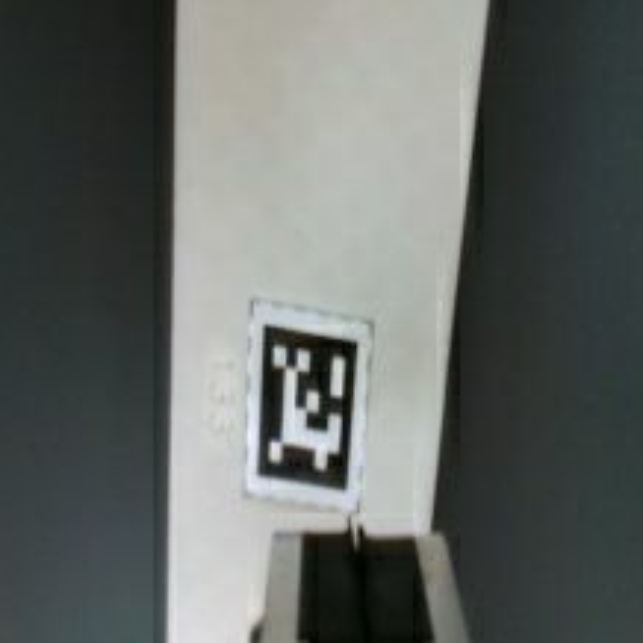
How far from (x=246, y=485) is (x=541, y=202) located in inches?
3.45

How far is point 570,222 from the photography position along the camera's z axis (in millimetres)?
126

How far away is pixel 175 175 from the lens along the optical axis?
9.4 cm

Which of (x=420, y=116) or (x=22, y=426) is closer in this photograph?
(x=420, y=116)

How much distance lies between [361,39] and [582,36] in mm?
67

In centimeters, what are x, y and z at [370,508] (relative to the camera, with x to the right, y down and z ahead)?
(1.1, 2.4, 10.4)

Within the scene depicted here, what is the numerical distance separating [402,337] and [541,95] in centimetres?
5.8

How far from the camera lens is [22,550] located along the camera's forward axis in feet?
0.460

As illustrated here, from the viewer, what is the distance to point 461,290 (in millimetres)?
128

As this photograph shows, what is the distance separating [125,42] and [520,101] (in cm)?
10.2

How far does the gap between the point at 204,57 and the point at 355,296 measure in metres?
0.040

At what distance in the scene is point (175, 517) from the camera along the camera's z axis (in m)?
0.105

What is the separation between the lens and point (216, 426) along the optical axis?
0.333ft

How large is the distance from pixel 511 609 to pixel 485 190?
2.86 inches

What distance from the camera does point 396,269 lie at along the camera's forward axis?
97mm

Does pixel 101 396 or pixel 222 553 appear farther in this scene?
pixel 101 396

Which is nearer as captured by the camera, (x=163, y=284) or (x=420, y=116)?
(x=420, y=116)

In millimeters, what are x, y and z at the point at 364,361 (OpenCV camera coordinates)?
(9, 5, 99)

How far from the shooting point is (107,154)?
0.406ft

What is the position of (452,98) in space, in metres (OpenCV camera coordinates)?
(0.026, -0.025, 0.092)

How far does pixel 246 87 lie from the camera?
0.300 feet
